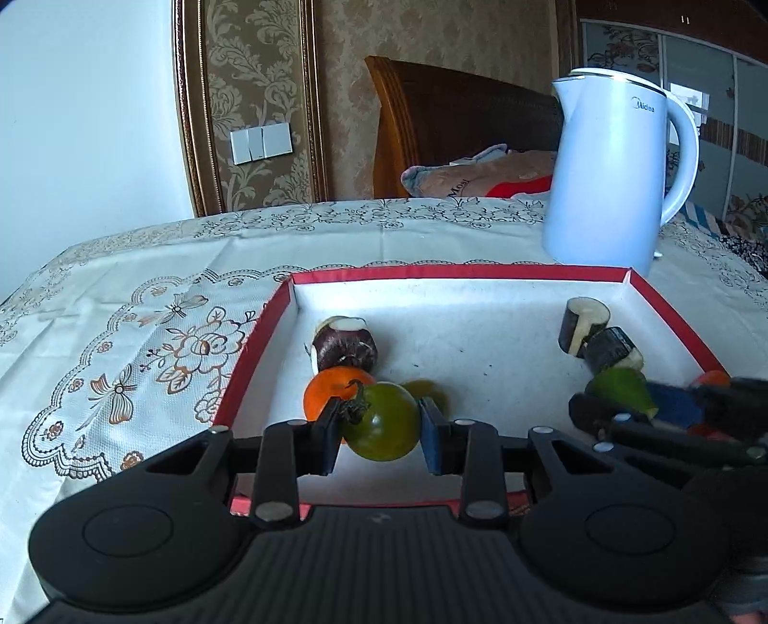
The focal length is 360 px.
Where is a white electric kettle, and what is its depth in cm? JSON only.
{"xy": [609, 207], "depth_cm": 31.3}
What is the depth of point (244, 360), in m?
0.205
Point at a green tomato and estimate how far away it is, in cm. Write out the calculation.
Position in the image: (382, 421)
Endpoints: (380, 382), (380, 461)
Apparent size = 461 - 382 = 79 px
True size ≈ 3.2 cm
Distance = focal length · true size / apparent size = 360 · 3.2 / 79 = 14.6 cm
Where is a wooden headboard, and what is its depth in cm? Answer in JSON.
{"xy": [438, 115], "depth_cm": 117.0}
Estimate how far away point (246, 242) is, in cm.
44.1
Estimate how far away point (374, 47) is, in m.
0.990
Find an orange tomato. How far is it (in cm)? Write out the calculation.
Position in the image: (331, 382)
Endpoints: (303, 404), (361, 369)
Apparent size = √((361 - 303)² + (404 - 369)²) = 68 px
True size ≈ 3.6 cm
Distance = focal length · true size / apparent size = 360 · 3.6 / 68 = 19.1 cm
